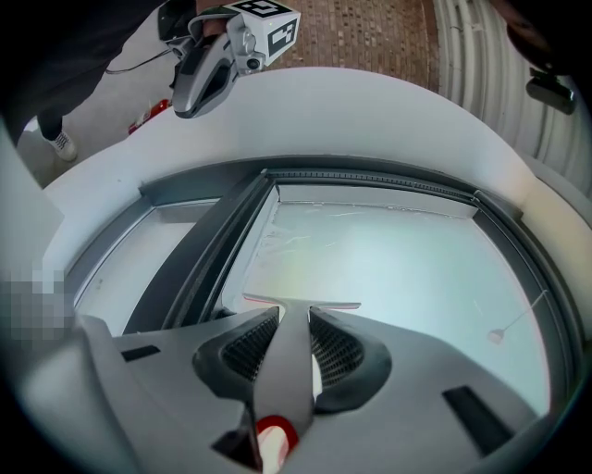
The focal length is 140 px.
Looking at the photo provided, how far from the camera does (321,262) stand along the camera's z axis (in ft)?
0.766

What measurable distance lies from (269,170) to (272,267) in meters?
0.273

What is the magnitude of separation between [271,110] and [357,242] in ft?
1.359

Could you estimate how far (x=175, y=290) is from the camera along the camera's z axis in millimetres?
126

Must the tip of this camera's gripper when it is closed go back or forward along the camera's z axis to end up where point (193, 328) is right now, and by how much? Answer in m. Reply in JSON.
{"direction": "back", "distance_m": 0.048}

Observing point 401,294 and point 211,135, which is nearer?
point 401,294

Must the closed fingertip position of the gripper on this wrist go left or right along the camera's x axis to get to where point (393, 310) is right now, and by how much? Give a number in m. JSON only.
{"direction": "right", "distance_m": 0.148}

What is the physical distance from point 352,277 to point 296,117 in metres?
0.419

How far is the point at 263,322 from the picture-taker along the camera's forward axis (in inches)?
3.38

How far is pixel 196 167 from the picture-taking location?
44.4 cm

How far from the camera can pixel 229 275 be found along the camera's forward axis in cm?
17.2

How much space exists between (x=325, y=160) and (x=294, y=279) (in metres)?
0.326

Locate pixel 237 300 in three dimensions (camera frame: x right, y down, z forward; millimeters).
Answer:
(-74, 83, 165)

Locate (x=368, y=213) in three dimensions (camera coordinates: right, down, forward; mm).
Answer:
(197, -61, 342)

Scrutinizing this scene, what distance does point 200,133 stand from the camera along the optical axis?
14.31 inches

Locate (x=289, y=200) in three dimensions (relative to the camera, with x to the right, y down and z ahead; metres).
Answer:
(-0.012, -0.104, 0.395)

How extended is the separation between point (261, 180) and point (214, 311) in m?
0.299

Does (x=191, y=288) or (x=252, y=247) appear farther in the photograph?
(x=252, y=247)

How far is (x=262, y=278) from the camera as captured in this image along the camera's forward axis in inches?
8.38

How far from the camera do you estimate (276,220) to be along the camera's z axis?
13.00 inches

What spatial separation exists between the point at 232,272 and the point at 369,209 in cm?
36.1

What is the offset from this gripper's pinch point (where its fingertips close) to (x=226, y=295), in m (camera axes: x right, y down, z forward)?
(-0.078, 0.022, 0.051)

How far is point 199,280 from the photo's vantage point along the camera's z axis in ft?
0.487

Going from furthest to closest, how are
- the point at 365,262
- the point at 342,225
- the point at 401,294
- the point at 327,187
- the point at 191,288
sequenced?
the point at 327,187 → the point at 342,225 → the point at 365,262 → the point at 401,294 → the point at 191,288

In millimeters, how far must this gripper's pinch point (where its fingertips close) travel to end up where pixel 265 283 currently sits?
107

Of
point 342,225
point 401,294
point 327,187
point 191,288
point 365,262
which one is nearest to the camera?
point 191,288
